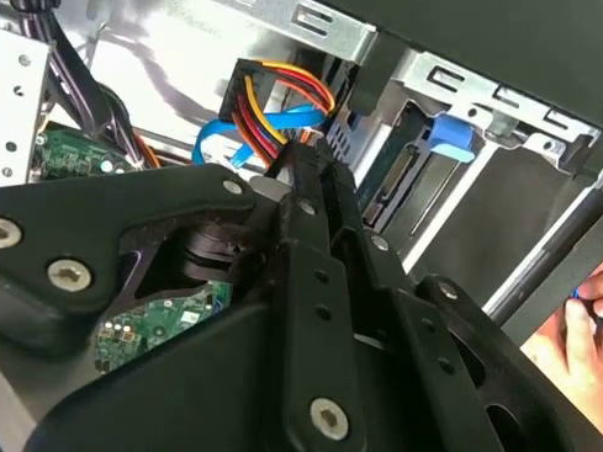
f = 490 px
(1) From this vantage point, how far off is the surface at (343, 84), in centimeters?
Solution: 23.7 cm from the camera.
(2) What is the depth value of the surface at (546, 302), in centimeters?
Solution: It's about 21.2 cm away.
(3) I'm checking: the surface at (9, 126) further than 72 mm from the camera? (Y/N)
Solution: Y.
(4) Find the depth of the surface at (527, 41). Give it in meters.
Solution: Maybe 0.145 m.
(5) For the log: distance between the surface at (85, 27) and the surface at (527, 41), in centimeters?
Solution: My estimate is 19.4 cm.
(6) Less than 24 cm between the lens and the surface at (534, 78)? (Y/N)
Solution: Y.
